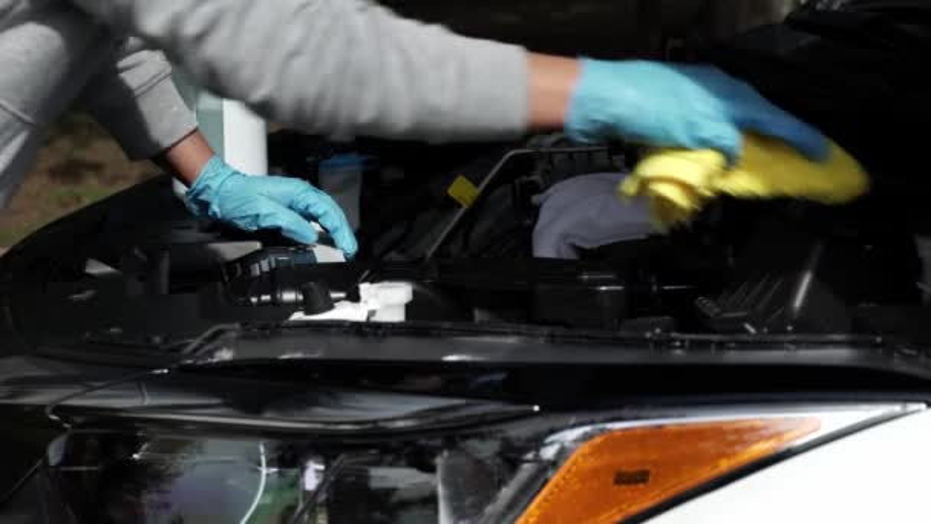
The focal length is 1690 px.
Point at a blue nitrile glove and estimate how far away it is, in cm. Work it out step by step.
Location: (679, 109)
Endpoints: (574, 94), (826, 140)
Apparent span = √((826 − 574)² + (140 − 94)²) = 256 px
Actual span ≈ 19.9 cm
Depth = focal length × actual span / apparent span = 1690 × 19.9 / 256 = 131.4 cm
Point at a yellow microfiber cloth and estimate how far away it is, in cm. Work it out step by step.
Location: (741, 180)
Endpoints: (619, 189), (861, 170)
Apparent span = √((861 − 619)² + (189 − 170)²) = 243 px
Actual span ≈ 19.1 cm
Depth = focal length × actual span / apparent span = 1690 × 19.1 / 243 = 132.8 cm
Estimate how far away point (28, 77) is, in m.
1.415
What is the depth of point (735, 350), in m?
1.276
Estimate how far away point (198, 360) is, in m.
1.350
